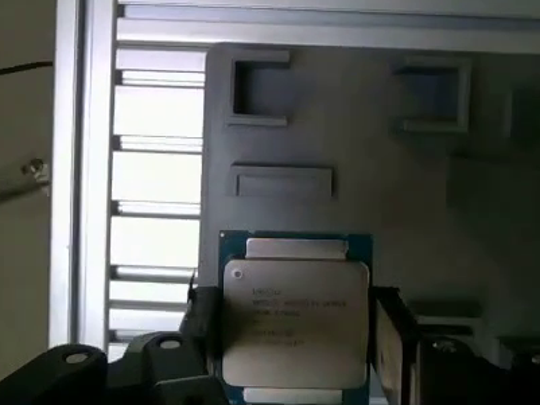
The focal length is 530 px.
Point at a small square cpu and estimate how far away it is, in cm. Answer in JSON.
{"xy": [295, 288], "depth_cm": 15.3}
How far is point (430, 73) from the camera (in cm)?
30.0
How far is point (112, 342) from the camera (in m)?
0.33
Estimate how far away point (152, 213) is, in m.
0.32
